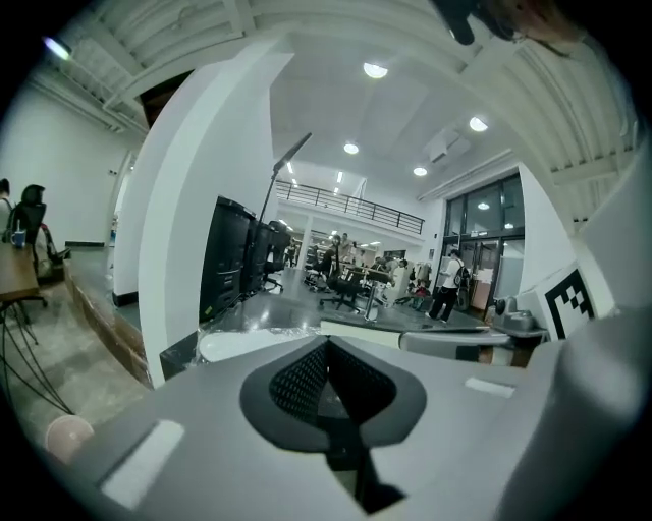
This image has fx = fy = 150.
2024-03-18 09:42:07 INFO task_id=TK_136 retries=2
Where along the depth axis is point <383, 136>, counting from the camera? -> 4.21 m
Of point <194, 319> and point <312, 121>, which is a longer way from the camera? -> point <312, 121>
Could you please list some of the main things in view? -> Office chairs, people, ceiling lights, a railing, glass doors
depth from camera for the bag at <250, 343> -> 0.25 m
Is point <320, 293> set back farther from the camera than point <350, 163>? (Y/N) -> N
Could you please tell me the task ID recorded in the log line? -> The task ID recorded in the log line is TK_136.
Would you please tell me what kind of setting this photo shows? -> It shows a large indoor workspace with white walls and a high ceiling.
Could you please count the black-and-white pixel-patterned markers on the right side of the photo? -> There is one black-and-white pixel-patterned marker on the right side.
